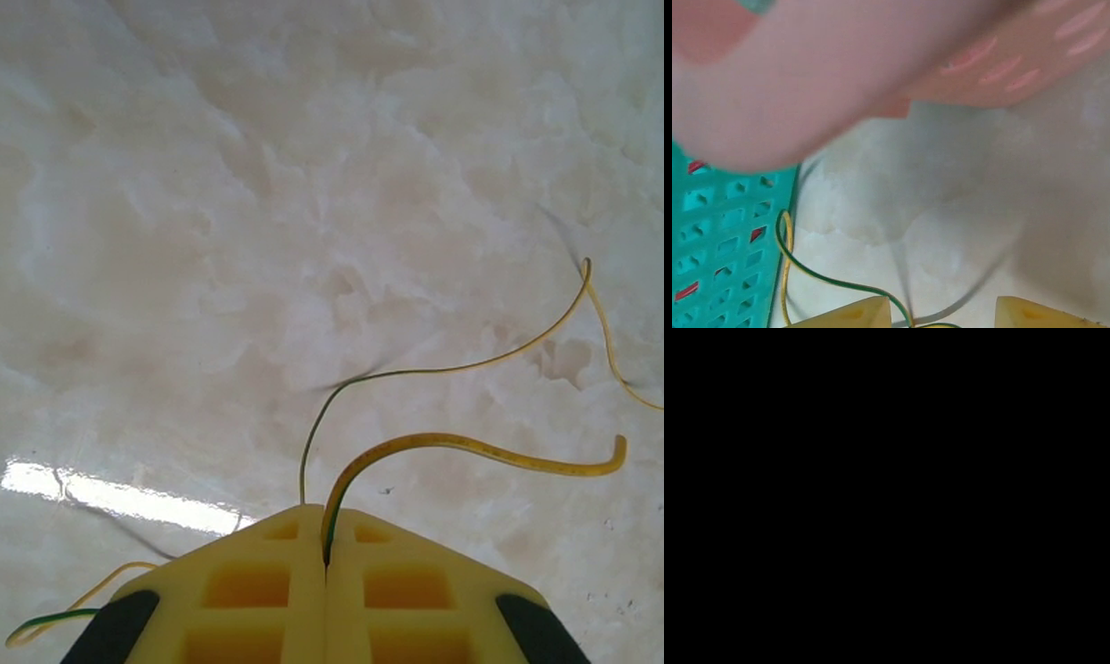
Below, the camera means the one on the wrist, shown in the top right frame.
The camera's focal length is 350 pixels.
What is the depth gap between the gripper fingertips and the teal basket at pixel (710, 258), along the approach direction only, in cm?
2.0
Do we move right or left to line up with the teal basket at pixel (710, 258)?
left
